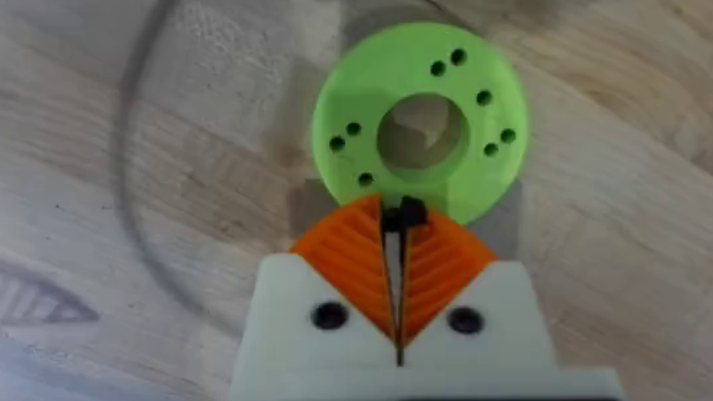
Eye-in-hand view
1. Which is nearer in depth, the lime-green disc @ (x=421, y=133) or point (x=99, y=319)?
the lime-green disc @ (x=421, y=133)
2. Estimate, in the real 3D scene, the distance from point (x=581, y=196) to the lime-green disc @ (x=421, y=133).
approx. 8.5 centimeters
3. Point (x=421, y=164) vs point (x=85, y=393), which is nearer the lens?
point (x=421, y=164)
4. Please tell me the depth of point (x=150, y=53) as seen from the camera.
approx. 19.4 centimeters
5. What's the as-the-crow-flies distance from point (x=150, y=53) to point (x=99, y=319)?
approx. 13.1 centimeters
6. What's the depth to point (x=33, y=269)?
approx. 22.9 centimeters
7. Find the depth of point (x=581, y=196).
approx. 22.3 centimeters
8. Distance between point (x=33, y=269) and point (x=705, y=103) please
approx. 31.3 centimeters
